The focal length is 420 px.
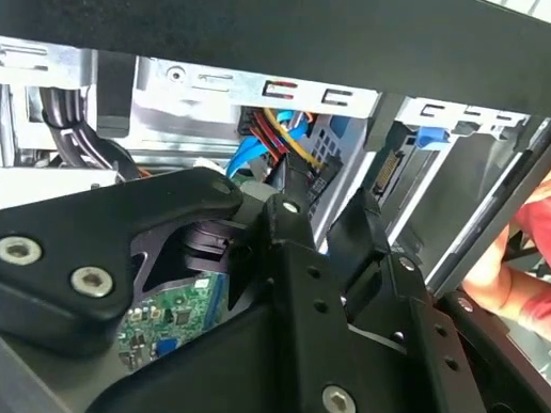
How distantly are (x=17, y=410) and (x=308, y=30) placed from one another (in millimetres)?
111

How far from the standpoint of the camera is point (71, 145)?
0.16 metres

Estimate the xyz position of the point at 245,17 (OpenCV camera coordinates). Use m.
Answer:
(-0.008, -0.050, 0.112)

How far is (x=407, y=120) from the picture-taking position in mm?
166

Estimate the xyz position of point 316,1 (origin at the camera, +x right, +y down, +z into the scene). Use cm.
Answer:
(1.1, -5.6, 11.7)

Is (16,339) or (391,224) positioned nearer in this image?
(16,339)

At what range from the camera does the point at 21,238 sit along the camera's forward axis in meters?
0.07

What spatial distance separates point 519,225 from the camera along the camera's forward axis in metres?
0.79

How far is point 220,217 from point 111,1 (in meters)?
0.06

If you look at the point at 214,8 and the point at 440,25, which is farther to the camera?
the point at 440,25

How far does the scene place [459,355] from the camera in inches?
3.51

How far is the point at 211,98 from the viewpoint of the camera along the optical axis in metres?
0.13

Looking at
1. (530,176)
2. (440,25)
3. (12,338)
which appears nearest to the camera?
(12,338)

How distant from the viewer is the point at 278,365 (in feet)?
0.24

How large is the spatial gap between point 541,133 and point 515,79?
2.31 inches

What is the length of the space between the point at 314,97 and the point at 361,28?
0.086 ft

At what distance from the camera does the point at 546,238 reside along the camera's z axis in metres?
0.72

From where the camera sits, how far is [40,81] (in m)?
0.11

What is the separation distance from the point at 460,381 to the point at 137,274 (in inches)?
2.86

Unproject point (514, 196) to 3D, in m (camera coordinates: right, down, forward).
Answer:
(0.133, -0.005, 0.228)

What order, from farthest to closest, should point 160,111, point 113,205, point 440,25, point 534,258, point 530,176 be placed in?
1. point 534,258
2. point 160,111
3. point 530,176
4. point 440,25
5. point 113,205

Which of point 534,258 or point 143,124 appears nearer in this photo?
point 143,124

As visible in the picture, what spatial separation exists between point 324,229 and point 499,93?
112mm
